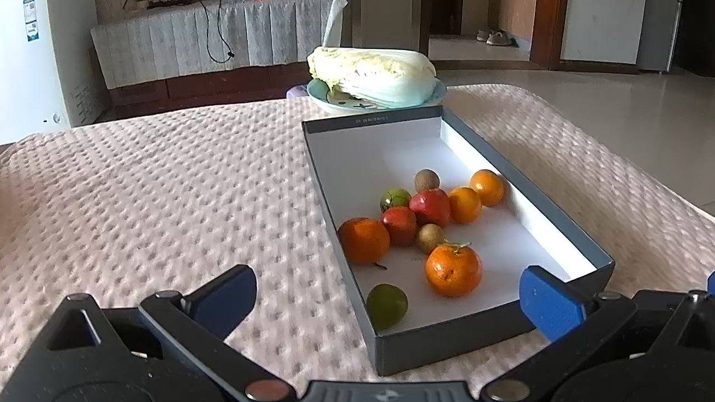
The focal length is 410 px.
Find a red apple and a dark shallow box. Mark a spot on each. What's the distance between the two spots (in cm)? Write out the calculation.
Red apple: pixel (430, 204), depth ≈ 32.8 cm
Dark shallow box: pixel (357, 155), depth ≈ 46.5 cm
Gap across the image ≈ 8.3 cm
Depth gap = 46.5 − 32.8 = 13.7 cm
Straight-line distance = √(gap across the image² + depth gap²) = √(8.3² + 13.7²) = 16.0 cm
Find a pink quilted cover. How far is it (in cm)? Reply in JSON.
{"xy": [121, 212], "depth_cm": 36.2}
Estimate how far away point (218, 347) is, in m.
0.071
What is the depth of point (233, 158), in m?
0.467
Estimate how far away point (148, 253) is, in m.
0.312
